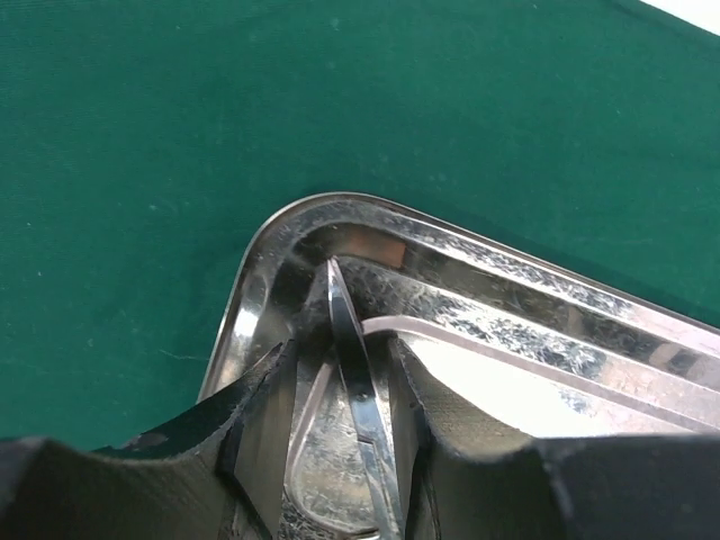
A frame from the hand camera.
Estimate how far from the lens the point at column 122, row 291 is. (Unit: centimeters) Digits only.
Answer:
15.0
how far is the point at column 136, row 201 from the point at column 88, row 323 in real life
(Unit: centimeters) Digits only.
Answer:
4.8
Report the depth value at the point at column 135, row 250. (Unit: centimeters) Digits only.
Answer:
14.6
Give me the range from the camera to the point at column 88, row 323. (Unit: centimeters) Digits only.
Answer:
15.3
